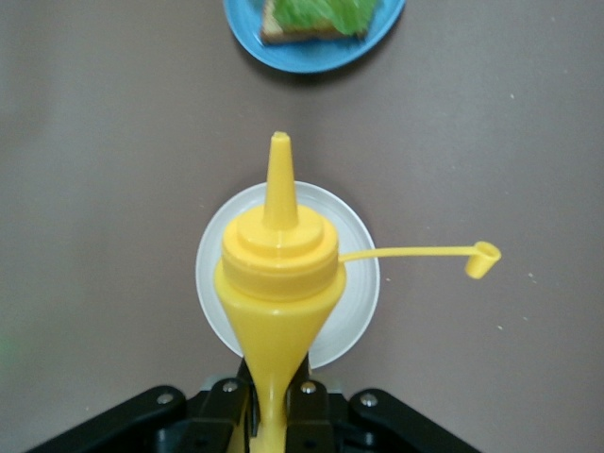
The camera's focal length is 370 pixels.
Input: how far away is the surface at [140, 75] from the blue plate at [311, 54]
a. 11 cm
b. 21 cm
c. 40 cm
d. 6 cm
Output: b
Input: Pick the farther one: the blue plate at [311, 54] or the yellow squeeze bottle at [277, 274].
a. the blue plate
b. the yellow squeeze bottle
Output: a
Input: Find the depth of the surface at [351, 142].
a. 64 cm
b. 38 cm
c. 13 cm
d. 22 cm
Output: b
